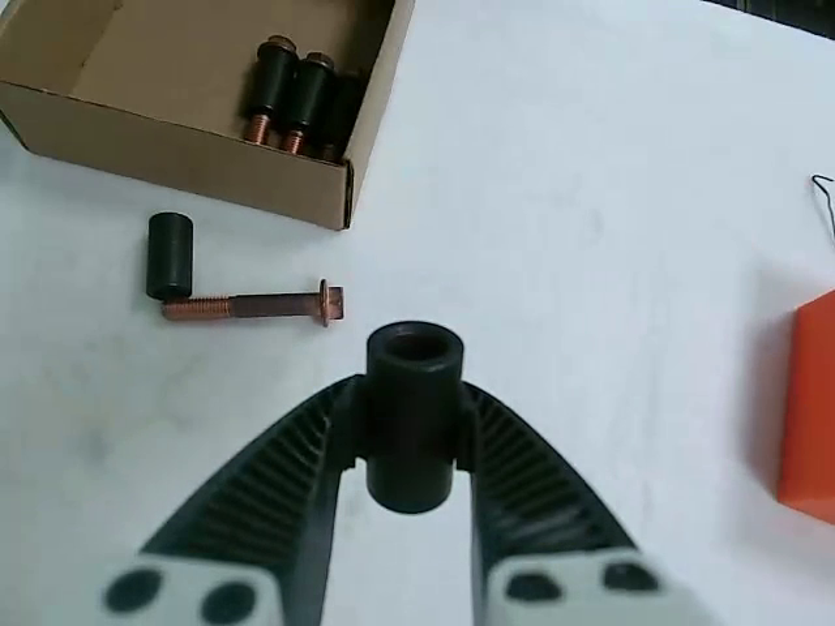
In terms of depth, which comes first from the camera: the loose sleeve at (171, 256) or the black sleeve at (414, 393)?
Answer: The black sleeve.
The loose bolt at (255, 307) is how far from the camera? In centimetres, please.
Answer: About 24.3 cm.
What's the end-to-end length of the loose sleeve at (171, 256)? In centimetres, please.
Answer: About 3.7 cm.
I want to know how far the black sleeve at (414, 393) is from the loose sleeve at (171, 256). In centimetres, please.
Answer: About 16.0 cm.
